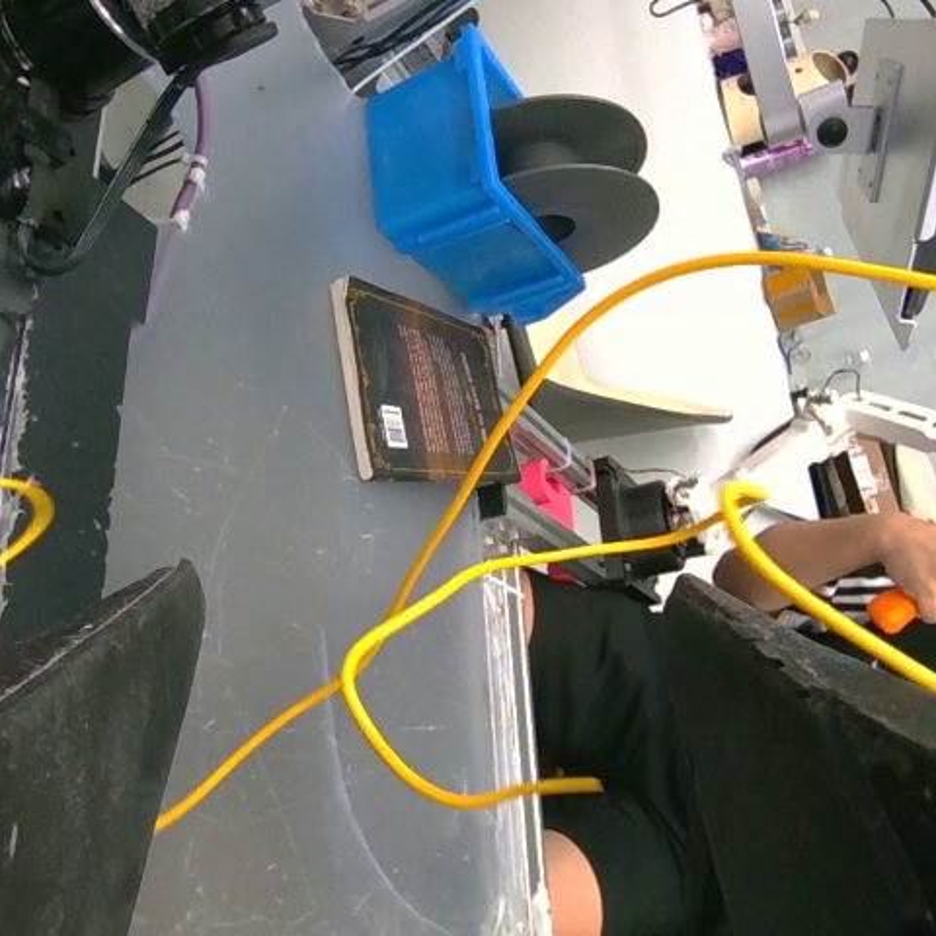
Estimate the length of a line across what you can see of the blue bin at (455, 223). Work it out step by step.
Physical size ≈ 22.9 cm
Edge pixels: (421, 75), (501, 313)
Size in pixels = sqrt((501 - 421)^2 + (313 - 75)^2) = 251 px
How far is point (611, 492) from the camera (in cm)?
99.0
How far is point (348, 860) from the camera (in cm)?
47.9
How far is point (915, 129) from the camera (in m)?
0.538
